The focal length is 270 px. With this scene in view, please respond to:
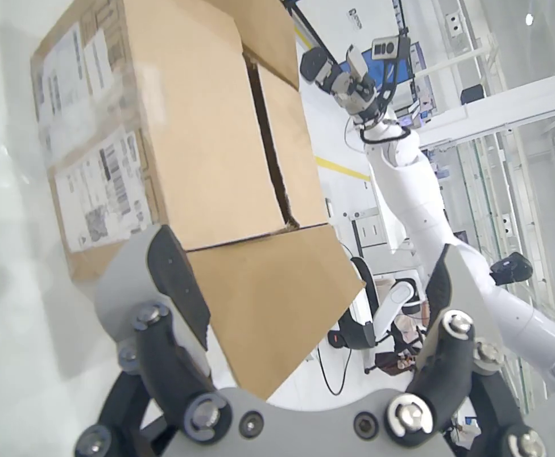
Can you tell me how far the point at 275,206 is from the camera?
1.012 ft

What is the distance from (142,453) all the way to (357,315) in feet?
6.60

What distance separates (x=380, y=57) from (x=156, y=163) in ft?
1.49

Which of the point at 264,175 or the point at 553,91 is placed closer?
the point at 264,175

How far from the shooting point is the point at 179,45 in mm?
234

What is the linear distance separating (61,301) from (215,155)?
0.20 m

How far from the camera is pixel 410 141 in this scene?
0.51m

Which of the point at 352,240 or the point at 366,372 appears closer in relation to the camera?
the point at 366,372

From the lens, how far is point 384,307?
75.61 inches

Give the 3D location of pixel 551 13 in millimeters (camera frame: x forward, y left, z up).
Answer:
(3594, -4441, 3574)

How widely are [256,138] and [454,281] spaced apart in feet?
0.85

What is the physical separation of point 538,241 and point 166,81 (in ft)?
23.89

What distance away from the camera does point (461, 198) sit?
5.58 metres

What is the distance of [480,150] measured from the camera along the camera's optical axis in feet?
18.40

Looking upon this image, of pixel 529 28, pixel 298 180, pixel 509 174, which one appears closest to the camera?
pixel 298 180

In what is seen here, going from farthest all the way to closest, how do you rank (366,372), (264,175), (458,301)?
1. (366,372)
2. (264,175)
3. (458,301)

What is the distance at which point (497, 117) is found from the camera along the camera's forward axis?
404.7 centimetres

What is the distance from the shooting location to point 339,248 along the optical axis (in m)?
0.42

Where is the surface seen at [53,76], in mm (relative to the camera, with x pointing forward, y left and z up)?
(252, 201, 136)

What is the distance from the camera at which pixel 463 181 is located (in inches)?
217.65

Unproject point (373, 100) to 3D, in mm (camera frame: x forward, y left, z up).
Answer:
(453, -164, 221)

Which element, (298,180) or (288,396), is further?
(288,396)

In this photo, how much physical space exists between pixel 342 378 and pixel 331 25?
387.2 centimetres
